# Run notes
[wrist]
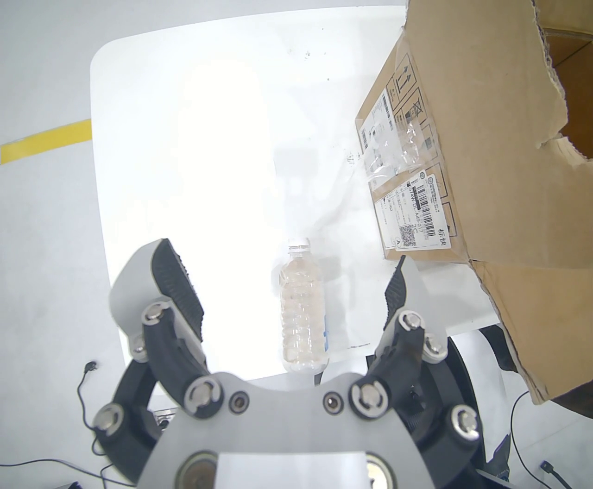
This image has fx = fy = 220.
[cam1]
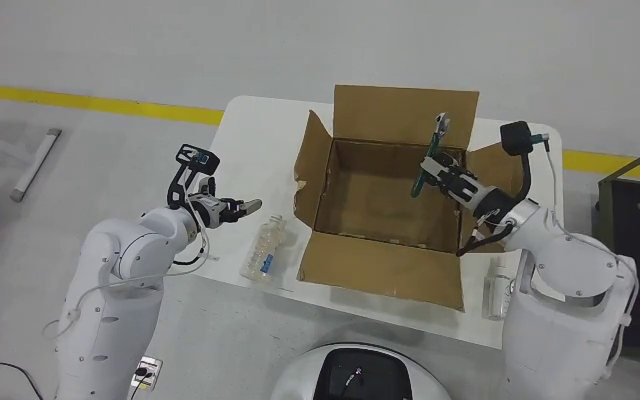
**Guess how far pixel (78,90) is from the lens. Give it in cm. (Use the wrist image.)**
About 93.4 cm.

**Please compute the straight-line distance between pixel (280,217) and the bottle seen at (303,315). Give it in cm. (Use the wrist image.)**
About 15.1 cm.

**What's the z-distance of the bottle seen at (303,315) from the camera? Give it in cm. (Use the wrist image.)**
About 31.2 cm.

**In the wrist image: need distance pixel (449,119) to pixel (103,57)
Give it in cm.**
About 52.5 cm.

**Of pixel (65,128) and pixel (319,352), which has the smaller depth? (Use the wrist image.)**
Pixel (319,352).

